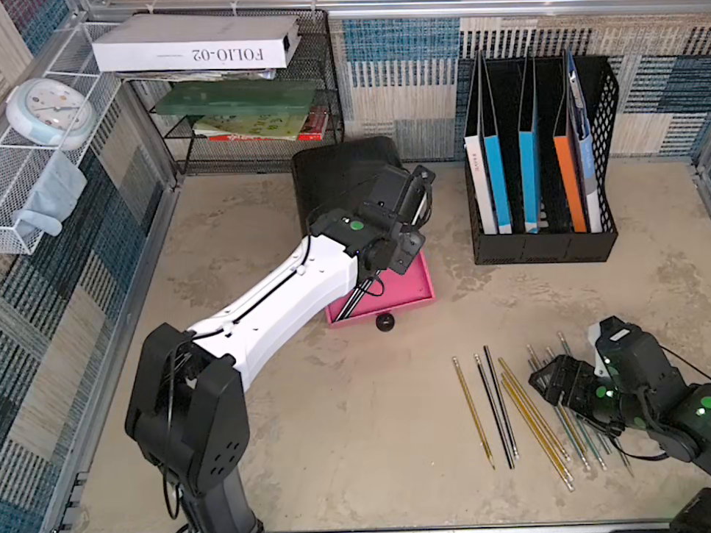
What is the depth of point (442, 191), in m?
1.193
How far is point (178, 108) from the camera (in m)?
0.940
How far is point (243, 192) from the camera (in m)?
1.190
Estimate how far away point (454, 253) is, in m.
1.089
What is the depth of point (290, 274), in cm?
55.2
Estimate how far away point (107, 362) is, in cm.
100.9
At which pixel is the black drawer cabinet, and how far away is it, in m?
(323, 190), 0.975 m
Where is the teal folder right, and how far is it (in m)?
(529, 137), 0.853 m
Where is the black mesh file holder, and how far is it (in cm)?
(598, 74), 105.2 cm
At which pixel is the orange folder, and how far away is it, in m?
(562, 143), 0.872 m
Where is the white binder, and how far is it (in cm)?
(477, 163), 88.2 cm
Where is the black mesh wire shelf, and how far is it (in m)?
(204, 121), 1.016 m
